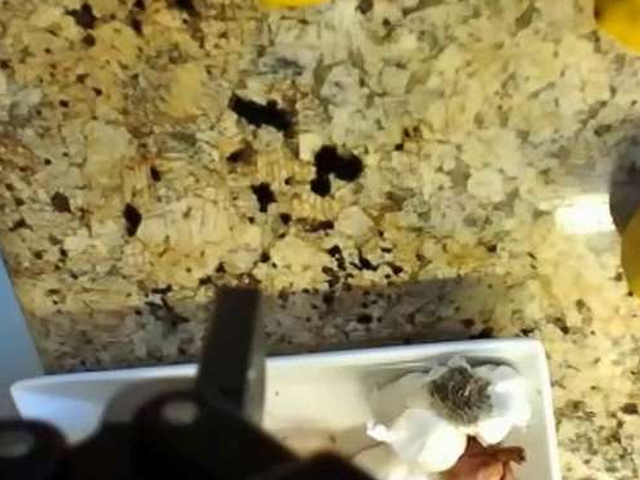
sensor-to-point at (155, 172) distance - 44 centimetres.
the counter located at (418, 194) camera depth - 43 centimetres.
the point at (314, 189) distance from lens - 44 centimetres.
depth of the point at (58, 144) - 44 centimetres.
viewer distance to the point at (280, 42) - 40 centimetres.
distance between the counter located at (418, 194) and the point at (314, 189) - 5 centimetres.
